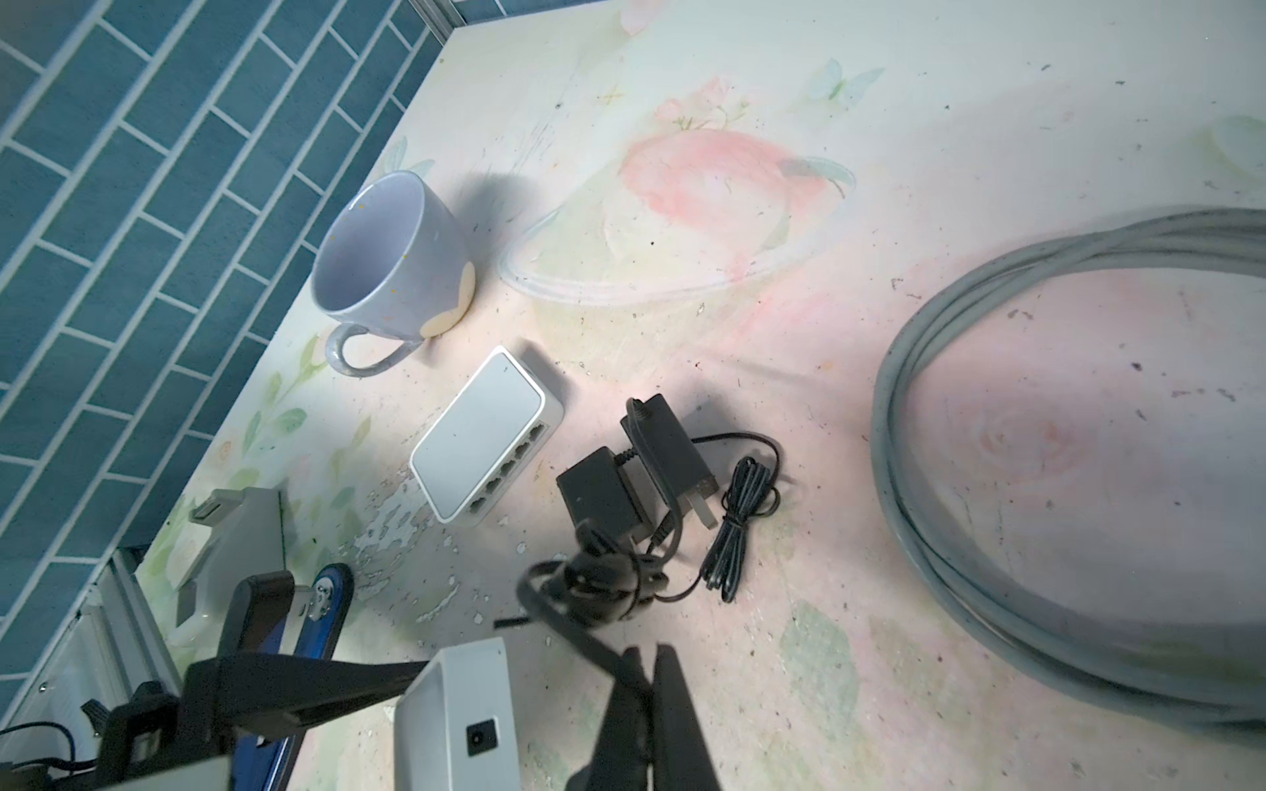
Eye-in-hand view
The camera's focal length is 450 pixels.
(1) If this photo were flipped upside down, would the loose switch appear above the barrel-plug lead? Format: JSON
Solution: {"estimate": "no"}
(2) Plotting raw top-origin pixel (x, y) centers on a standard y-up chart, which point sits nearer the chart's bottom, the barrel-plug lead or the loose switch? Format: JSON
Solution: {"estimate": "the loose switch"}
